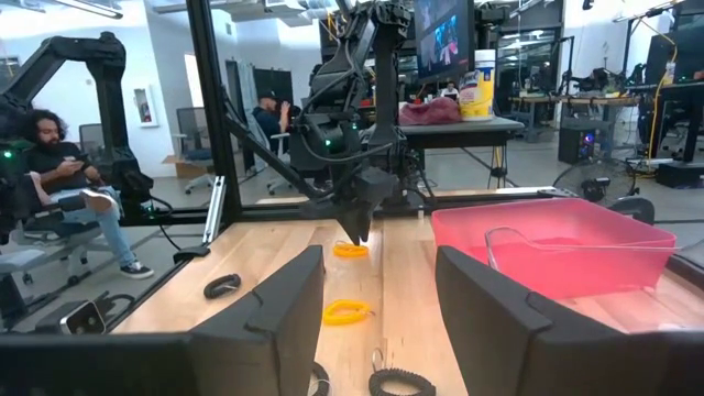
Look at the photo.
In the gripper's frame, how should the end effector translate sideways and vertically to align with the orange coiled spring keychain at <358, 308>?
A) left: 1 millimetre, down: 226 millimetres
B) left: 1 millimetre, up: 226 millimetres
A) left: 1 millimetre, down: 226 millimetres

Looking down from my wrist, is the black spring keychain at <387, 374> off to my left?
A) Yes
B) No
B) No

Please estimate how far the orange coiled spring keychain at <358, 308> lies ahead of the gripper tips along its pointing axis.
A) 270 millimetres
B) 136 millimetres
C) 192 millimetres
A) 270 millimetres

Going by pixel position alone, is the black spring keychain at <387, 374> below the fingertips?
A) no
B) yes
B) yes

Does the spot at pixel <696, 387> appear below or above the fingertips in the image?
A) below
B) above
A) below

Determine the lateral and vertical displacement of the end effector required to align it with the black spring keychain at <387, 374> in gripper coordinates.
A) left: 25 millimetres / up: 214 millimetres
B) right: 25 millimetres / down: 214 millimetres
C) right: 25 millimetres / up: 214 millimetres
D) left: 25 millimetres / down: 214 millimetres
B) right: 25 millimetres / down: 214 millimetres

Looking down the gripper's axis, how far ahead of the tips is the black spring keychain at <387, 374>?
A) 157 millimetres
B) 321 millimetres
A) 157 millimetres

